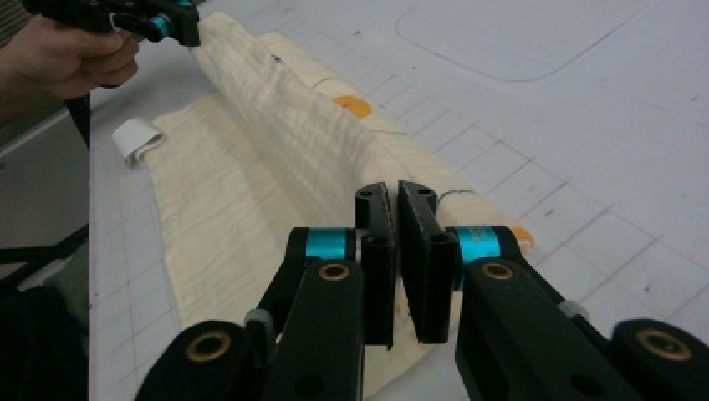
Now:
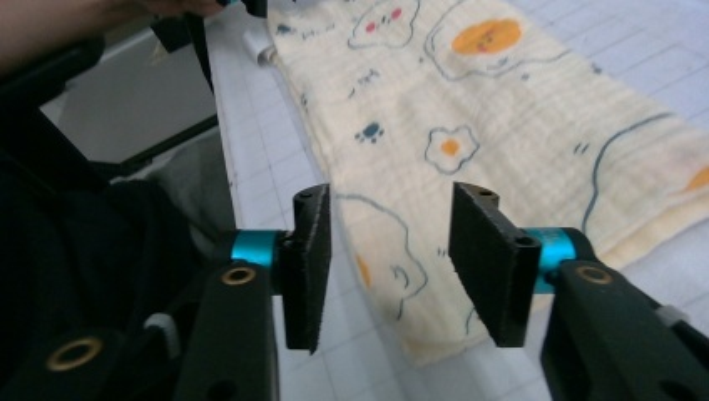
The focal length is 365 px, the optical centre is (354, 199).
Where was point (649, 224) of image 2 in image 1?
hidden
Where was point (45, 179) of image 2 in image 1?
out of view
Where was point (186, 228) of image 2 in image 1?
[77, 338]
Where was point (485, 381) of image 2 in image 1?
out of view
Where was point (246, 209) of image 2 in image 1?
[100, 335]
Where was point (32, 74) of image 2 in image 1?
out of view
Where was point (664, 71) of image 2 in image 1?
[463, 151]
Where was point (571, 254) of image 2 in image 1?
on the gripper
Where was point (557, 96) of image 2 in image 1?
hidden
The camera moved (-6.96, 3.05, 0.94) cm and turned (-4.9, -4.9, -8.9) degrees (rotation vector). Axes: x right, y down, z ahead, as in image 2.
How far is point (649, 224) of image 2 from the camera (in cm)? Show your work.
Match in image 1: hidden, so can't triangulate
Depth ≈ 13.2 cm
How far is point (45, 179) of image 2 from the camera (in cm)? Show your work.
Match in image 1: out of view, so can't triangulate
Depth ≈ 42.2 cm
